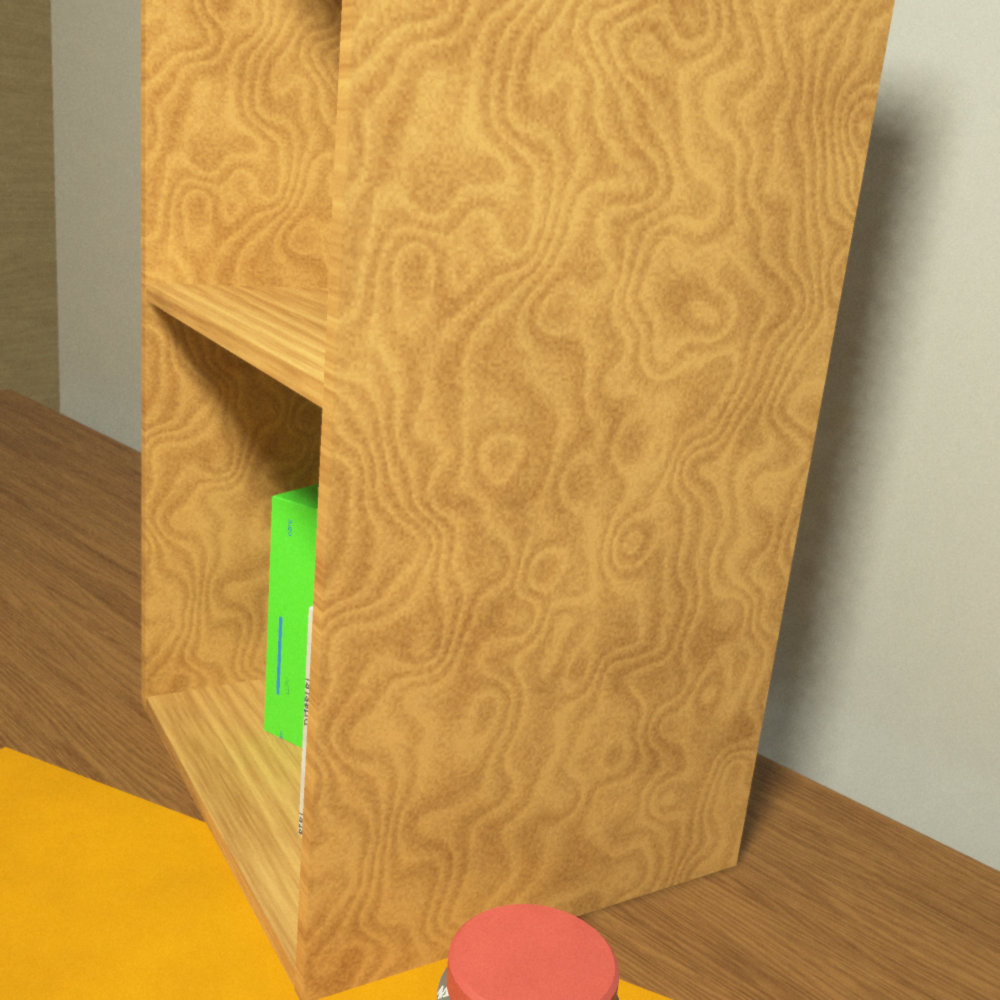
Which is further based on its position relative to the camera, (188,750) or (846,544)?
(846,544)

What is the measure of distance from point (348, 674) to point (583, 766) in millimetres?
159

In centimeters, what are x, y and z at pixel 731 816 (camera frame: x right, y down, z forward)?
(13.9, 19.0, 65.9)

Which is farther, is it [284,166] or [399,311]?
[284,166]

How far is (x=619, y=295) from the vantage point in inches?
19.75

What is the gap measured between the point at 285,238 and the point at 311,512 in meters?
0.19

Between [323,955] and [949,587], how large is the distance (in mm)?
502

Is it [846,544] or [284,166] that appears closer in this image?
[284,166]

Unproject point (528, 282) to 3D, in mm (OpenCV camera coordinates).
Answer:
(12, -94, 475)

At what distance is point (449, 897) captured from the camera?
561mm

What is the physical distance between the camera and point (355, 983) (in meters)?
0.55

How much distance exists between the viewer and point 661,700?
59.7cm

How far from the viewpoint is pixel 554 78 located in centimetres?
45.2

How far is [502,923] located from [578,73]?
0.35 metres

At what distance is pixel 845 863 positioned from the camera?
69.2 centimetres

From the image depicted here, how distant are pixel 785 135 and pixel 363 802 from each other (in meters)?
0.38

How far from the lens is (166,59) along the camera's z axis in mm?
666

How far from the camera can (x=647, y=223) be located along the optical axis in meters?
0.50

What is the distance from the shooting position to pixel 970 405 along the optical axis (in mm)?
751

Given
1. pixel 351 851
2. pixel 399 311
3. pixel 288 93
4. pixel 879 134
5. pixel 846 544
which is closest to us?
pixel 399 311

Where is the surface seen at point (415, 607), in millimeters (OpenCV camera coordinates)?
(-38, 49, 496)

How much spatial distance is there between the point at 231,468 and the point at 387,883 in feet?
1.11

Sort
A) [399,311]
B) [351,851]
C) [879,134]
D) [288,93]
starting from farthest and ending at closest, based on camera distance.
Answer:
[879,134] → [288,93] → [351,851] → [399,311]
